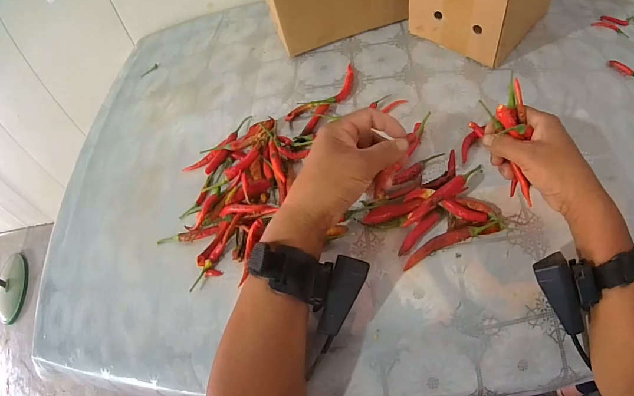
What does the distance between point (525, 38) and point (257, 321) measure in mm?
552

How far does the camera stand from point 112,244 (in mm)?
440

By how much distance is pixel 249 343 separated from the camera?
26.1 cm

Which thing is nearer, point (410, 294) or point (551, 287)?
point (551, 287)

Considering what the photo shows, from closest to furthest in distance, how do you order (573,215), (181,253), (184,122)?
(573,215) → (181,253) → (184,122)

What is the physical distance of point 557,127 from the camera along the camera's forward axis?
0.858 feet

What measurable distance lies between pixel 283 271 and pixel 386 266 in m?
0.114

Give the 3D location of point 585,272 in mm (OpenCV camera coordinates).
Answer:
(209, 58, 224)

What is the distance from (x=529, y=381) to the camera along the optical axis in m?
0.254

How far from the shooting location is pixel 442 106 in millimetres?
424

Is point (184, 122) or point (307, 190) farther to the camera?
point (184, 122)

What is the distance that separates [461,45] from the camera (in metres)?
0.457

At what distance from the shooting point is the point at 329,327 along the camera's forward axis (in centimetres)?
29.5

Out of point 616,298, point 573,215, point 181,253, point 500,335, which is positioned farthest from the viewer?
point 181,253

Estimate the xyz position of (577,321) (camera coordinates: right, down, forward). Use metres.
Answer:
(0.210, 0.103, 0.230)

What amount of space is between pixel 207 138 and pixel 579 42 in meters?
0.612

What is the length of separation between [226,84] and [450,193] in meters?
0.387

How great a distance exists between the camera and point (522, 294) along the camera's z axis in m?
0.292

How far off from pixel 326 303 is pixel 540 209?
242mm

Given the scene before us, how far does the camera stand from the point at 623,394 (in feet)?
0.595

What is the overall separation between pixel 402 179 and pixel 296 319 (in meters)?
0.186

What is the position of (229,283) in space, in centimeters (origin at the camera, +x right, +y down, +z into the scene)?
(-9.6, 8.7, 37.2)
